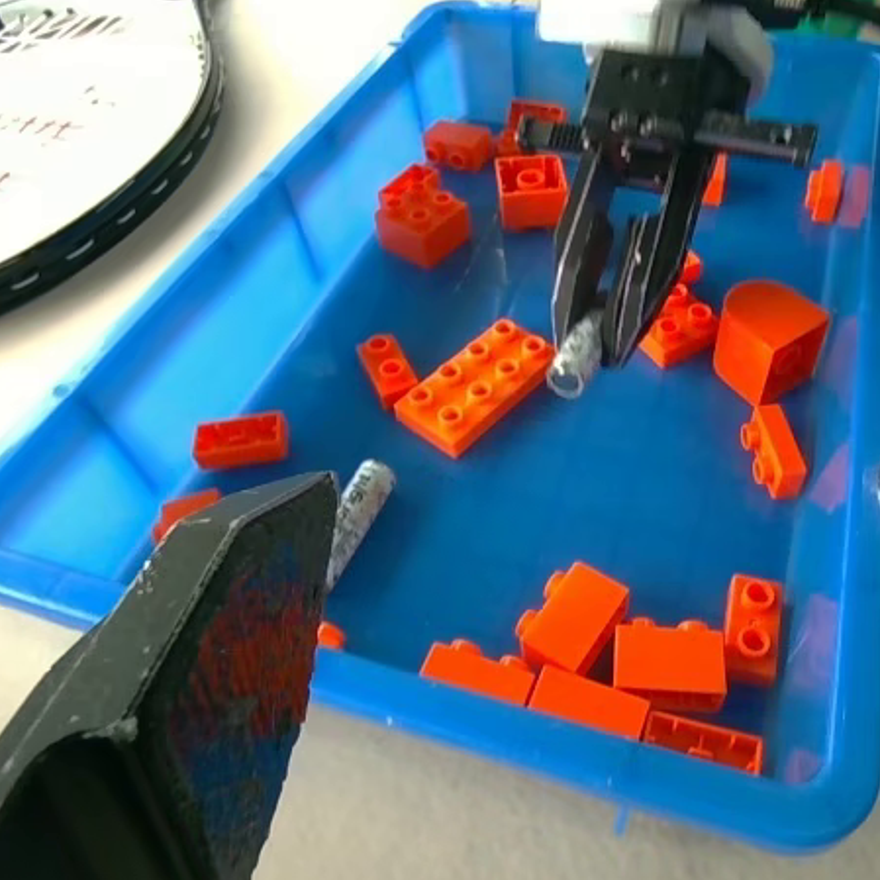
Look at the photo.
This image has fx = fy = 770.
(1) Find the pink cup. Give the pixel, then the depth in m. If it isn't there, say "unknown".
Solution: unknown
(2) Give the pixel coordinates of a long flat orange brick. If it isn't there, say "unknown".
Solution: <483, 385>
